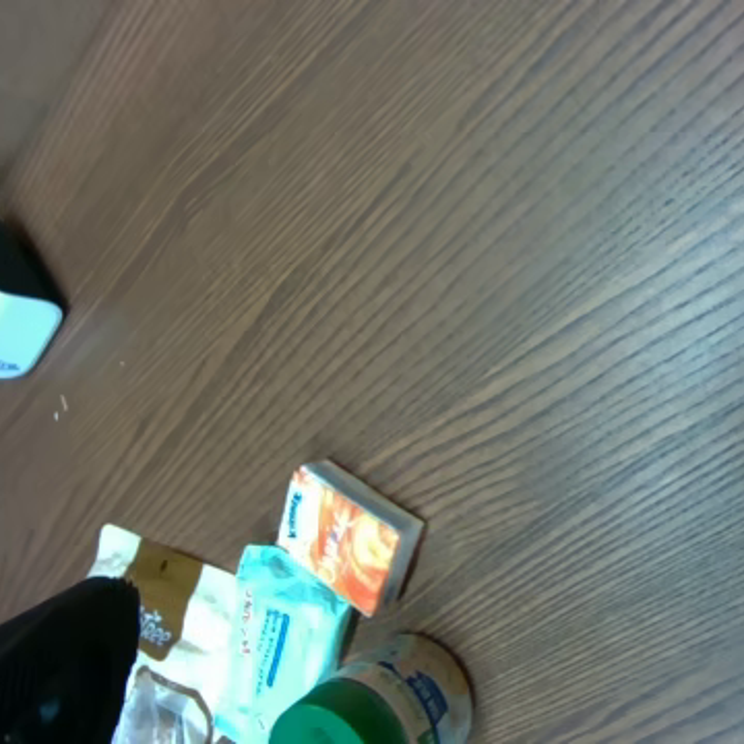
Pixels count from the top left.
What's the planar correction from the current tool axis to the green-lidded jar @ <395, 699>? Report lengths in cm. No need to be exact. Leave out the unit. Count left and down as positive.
[+3, +20]

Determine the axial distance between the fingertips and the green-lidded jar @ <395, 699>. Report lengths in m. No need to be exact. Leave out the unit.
0.15

